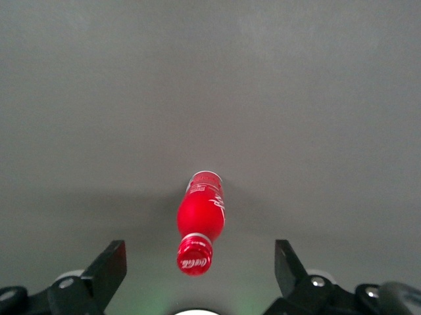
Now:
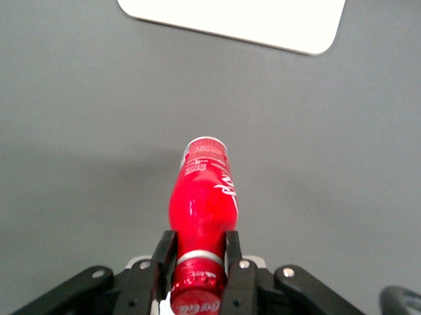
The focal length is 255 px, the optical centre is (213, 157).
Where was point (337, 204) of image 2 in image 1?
[403, 148]
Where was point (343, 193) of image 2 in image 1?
[410, 129]
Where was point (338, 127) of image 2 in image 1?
[389, 29]
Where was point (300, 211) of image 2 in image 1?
[350, 166]
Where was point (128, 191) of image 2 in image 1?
[102, 170]
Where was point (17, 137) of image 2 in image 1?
out of view
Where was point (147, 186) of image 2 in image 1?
[127, 158]
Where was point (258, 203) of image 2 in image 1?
[288, 163]
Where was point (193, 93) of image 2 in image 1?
[170, 10]
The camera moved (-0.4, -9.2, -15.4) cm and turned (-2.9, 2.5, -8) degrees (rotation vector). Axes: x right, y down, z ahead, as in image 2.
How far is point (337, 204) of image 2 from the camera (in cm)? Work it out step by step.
Same point in image 1: (403, 148)
Lens distortion: small
Without the rotation = (403, 148) rotated by (2.9, -2.5, 8) degrees = (387, 161)
Parallax in x = 387 - 337 = 50 px
Pixels from centre = 387 - 213 = 174 px
Depth = (focal length * move right - pixels from centre * move ahead) / parallax = (255 * (-0.4) - 174 * (-15.4)) / 50 = (-102 - (-2679.6)) / 50 = 2577.6 / 50 = 51.6 cm
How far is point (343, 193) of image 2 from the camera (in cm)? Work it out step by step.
Same point in image 1: (410, 129)
Lens distortion: small
Without the rotation = (410, 129) rotated by (2.9, -2.5, 8) degrees = (396, 143)
Parallax in x = 396 - 343 = 53 px
Pixels from centre = 396 - 213 = 183 px
Depth = (focal length * move right - pixels from centre * move ahead) / parallax = (255 * (-0.4) - 183 * (-15.4)) / 53 = (-102 - (-2818.2)) / 53 = 2716.2 / 53 = 51.2 cm
